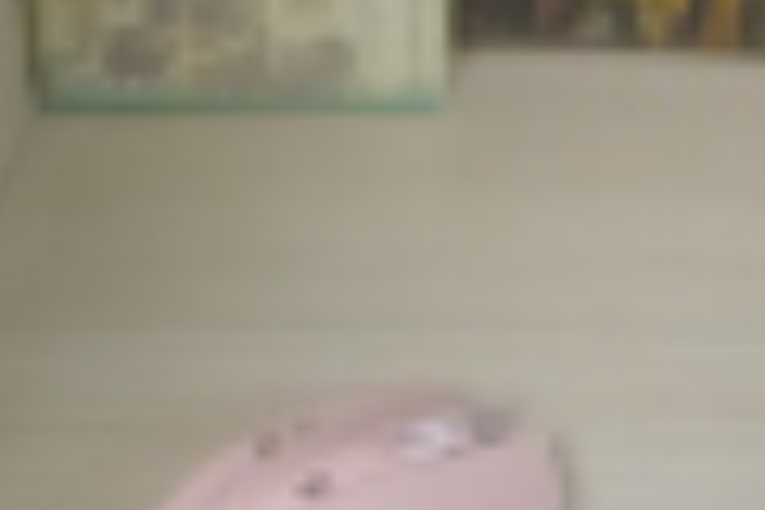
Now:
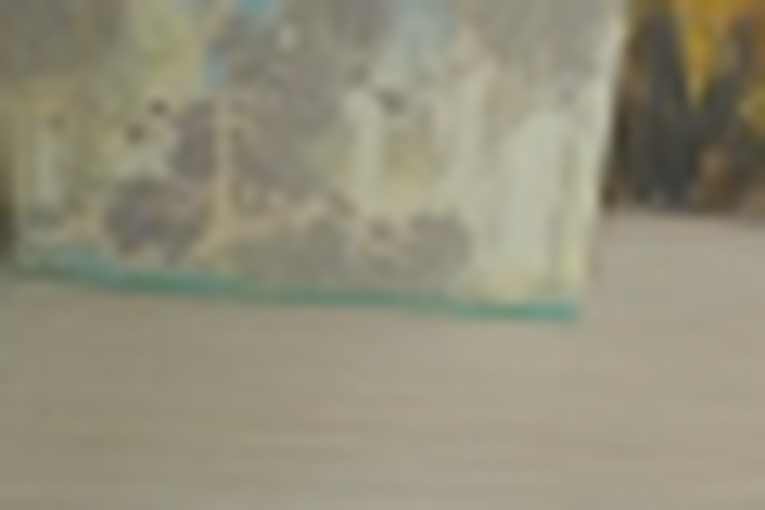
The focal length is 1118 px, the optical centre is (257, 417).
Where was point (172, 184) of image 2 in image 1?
[147, 29]
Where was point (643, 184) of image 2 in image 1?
[492, 19]
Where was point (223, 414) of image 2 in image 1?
[181, 172]
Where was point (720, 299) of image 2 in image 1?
[553, 94]
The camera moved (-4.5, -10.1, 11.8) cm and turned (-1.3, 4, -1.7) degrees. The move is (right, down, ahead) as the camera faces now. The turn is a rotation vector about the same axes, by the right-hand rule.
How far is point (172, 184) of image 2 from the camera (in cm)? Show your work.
In image 1: (147, 29)
Lens distortion: too large to triangulate
Estimated depth ≈ 30.1 cm
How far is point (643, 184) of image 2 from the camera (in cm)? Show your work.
In image 1: (492, 19)
Lens distortion: too large to triangulate
Estimated depth ≈ 32.8 cm
